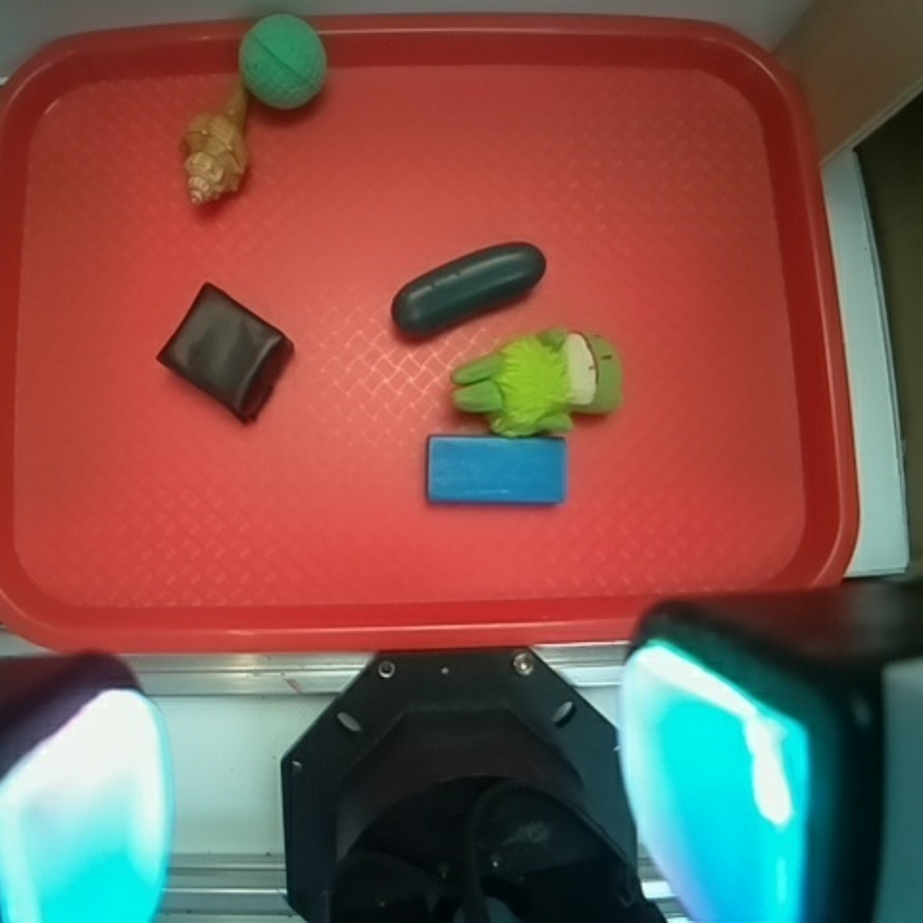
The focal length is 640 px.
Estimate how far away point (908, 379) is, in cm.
30.4
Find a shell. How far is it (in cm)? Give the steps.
Location: (214, 145)
Opposite edges: (183, 143), (245, 143)
Size in the image = 245 − 183 = 62 px
Real size ≈ 2.8 cm
Depth = focal length × real size / size in the image = 640 × 2.8 / 62 = 28.9 cm
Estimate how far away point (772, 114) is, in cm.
30.4
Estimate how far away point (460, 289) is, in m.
0.276
